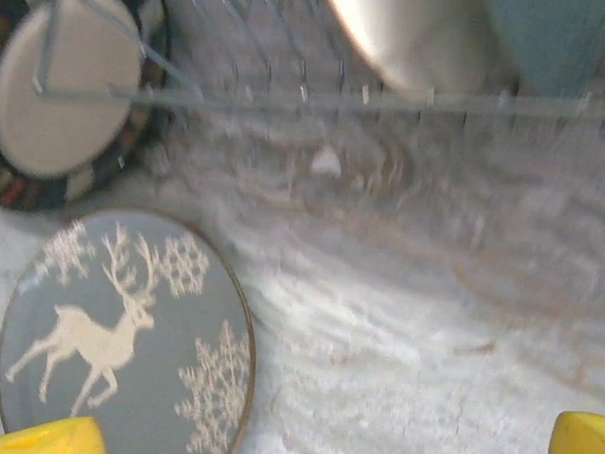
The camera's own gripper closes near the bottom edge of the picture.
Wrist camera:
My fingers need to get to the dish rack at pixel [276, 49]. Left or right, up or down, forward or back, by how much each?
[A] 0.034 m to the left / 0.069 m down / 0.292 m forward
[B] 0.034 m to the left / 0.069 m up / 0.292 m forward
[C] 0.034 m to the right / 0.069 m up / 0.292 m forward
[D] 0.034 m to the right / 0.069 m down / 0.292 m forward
B
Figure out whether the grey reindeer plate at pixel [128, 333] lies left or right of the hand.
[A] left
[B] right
A
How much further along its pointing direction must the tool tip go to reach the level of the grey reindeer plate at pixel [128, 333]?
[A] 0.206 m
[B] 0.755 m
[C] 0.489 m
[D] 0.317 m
A
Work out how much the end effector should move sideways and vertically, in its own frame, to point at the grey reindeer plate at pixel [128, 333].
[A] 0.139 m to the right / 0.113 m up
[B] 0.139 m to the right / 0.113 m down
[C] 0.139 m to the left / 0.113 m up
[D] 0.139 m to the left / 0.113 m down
D
